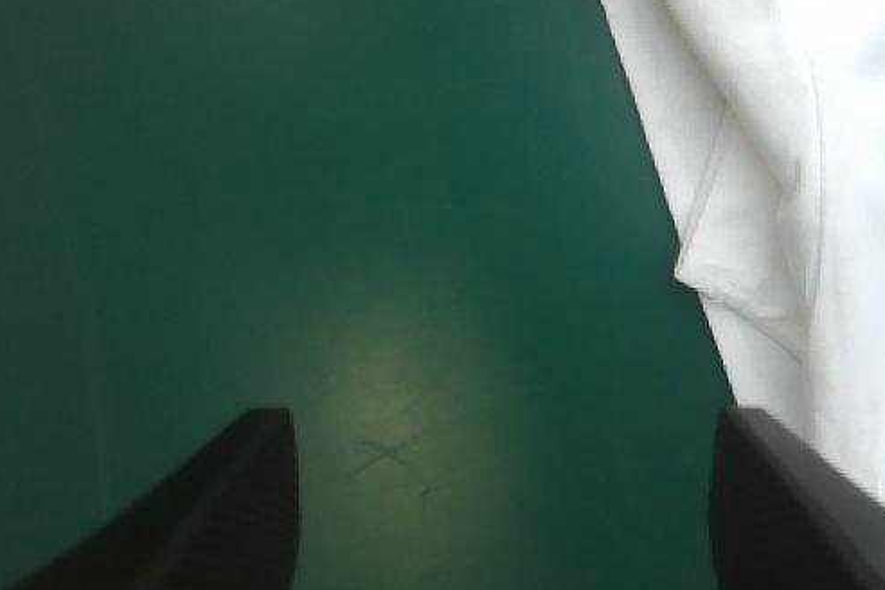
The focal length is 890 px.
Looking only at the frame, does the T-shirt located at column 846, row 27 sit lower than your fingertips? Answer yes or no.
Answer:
No
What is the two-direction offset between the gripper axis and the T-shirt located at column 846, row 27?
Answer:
Right 98 millimeters / up 37 millimeters
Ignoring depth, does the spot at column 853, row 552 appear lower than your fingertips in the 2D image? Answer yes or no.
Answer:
Yes
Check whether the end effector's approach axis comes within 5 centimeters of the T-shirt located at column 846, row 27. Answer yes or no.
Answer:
No
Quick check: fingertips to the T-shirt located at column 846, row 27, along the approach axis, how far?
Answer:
157 millimeters
